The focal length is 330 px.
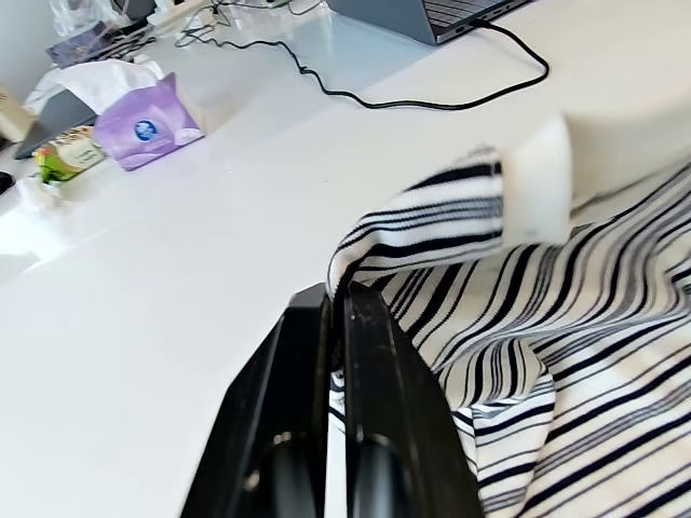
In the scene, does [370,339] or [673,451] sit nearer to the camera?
[370,339]

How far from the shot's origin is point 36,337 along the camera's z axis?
294 mm

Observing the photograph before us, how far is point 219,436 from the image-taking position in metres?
0.057

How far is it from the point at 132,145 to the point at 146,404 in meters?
0.338

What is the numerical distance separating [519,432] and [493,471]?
0.020 m

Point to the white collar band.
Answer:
(537, 194)

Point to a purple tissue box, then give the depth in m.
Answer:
(146, 124), 0.399 m

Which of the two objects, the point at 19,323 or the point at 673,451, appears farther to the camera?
the point at 19,323

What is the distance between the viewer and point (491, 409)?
5.63 inches

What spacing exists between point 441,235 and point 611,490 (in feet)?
0.455

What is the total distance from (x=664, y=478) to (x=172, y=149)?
1.733 ft

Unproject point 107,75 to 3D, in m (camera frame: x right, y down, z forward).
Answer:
(-0.287, -0.243, 0.388)

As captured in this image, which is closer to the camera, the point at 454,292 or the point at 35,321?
the point at 454,292

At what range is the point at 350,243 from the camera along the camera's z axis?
82 mm

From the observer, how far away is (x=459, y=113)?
1.039 feet

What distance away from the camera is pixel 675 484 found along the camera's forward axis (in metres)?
0.126

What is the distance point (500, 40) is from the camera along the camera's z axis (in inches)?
14.99

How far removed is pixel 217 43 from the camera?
69.6 cm

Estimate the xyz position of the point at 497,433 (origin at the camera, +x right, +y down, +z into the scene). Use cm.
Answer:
(6.4, 6.6, 14.0)

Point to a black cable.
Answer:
(445, 107)
